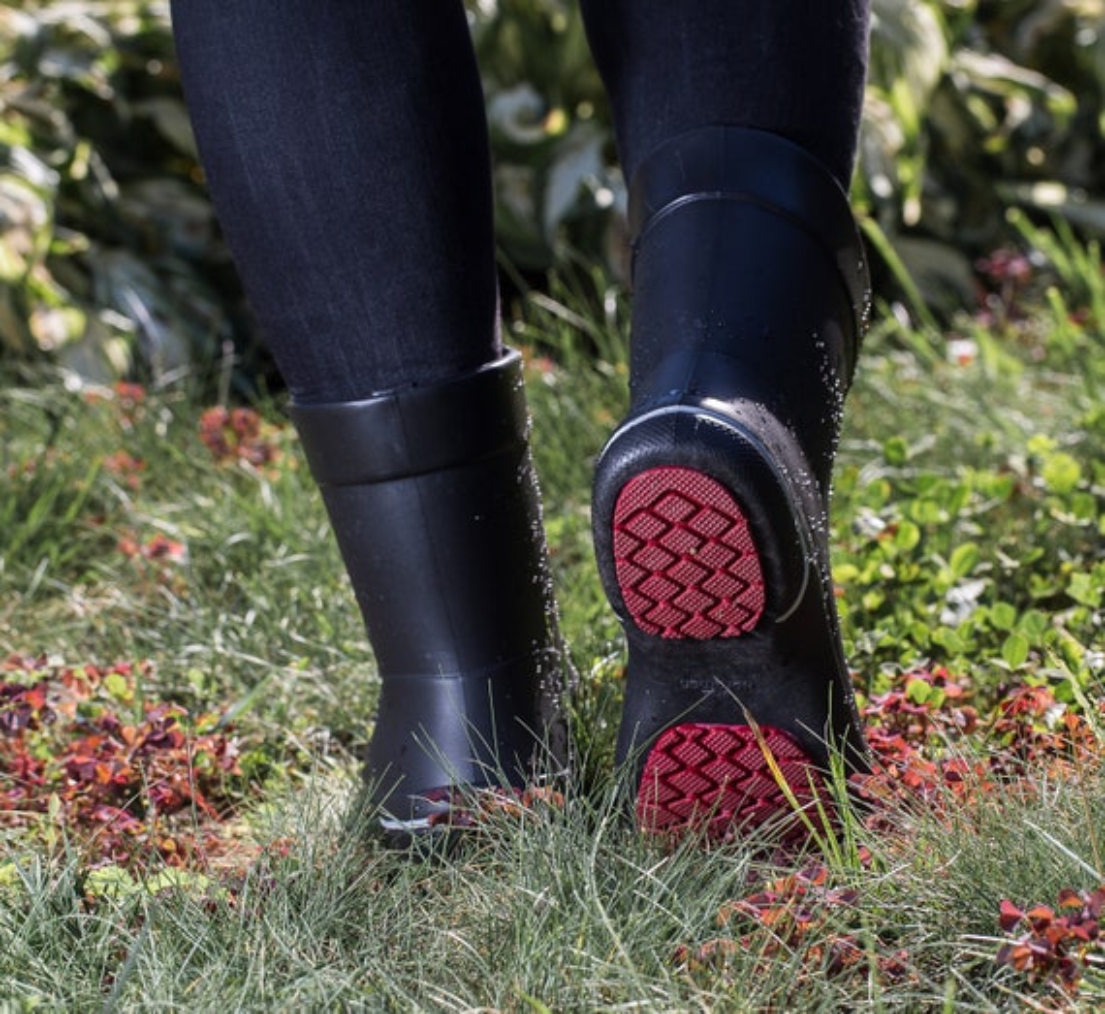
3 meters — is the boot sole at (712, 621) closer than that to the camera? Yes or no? yes
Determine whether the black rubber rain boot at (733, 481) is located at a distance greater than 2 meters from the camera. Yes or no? no
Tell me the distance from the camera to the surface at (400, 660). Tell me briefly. Estimated at 1.40 meters.
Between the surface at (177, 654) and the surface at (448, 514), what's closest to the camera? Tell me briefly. Should be the surface at (448, 514).
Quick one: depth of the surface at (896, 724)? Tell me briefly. Maybe 1.47 meters.
